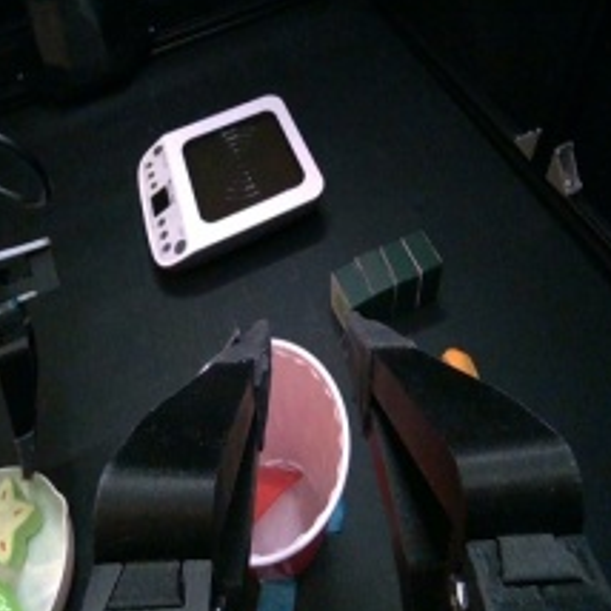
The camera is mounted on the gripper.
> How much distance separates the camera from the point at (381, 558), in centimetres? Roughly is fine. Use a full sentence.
The point at (381, 558) lies at roughly 33 centimetres from the camera.
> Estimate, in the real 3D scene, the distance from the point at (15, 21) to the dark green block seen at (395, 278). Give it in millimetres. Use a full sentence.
The 3D distance between the point at (15, 21) and the dark green block seen at (395, 278) comes to 731 millimetres.
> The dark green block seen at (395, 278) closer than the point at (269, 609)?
nope
